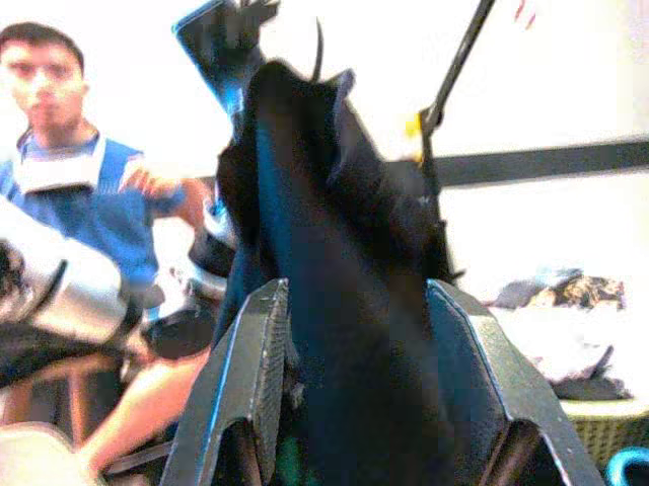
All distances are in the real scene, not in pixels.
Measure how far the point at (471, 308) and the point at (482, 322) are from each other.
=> 5 millimeters
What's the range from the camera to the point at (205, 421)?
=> 67 millimeters
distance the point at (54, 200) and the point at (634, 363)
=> 1219 millimeters
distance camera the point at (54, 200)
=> 1056 millimeters
